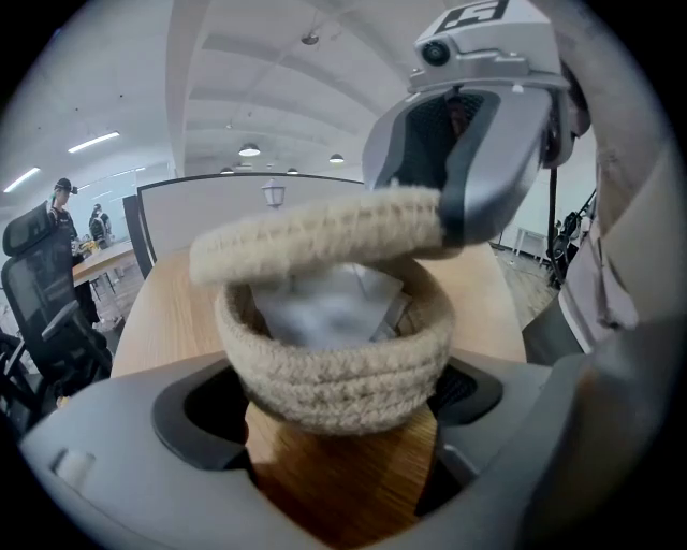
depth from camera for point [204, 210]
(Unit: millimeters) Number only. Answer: 479
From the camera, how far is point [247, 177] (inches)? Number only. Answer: 22.0
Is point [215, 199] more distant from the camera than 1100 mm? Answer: No
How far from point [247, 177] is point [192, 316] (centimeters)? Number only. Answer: 62.8
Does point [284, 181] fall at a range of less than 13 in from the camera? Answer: No
